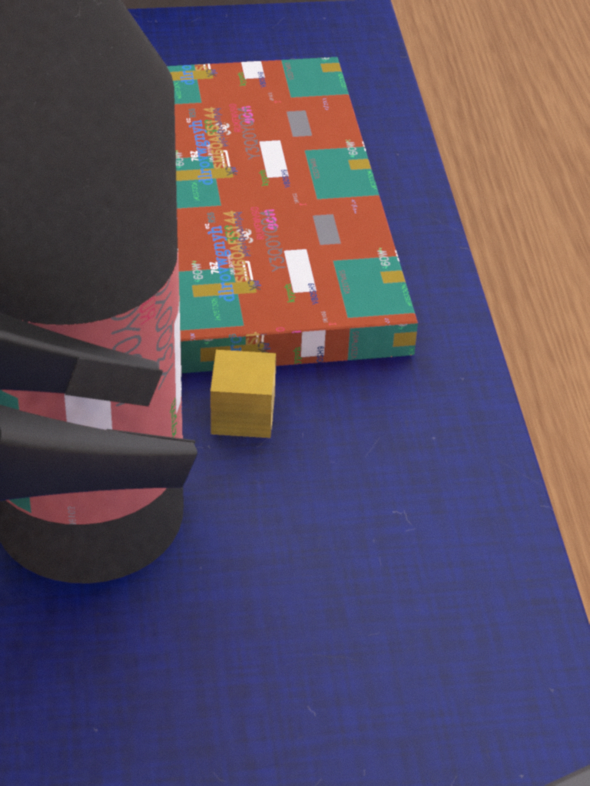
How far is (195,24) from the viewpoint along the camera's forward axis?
1.081 m

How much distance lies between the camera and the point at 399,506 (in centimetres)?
78.2

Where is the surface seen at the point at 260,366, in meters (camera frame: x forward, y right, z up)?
(0.806, -0.017, 0.013)

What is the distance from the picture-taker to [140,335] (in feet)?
2.150

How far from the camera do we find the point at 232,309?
2.769 feet

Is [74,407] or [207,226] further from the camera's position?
[207,226]

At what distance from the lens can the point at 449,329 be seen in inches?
34.40

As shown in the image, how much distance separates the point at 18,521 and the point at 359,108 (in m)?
0.405

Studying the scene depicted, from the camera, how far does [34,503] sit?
2.333 ft

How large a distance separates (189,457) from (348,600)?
183 mm

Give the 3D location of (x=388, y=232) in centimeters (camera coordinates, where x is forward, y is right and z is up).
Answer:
(89.3, 5.0, 8.6)

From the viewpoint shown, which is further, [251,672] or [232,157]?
[232,157]

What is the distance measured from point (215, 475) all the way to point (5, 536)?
0.106m

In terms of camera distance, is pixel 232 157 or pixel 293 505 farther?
pixel 232 157

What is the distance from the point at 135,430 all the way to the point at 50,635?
104mm

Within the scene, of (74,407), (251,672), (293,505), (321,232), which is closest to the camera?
(74,407)

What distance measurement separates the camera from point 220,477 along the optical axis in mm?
792

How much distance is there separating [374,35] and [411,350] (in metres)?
0.307

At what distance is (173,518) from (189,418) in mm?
81

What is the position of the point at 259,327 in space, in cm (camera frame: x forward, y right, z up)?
(83.5, -1.8, 3.3)

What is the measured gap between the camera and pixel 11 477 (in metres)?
0.546

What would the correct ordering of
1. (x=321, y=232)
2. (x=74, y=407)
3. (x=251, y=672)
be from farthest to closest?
(x=321, y=232), (x=251, y=672), (x=74, y=407)

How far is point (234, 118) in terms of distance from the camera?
3.166 feet
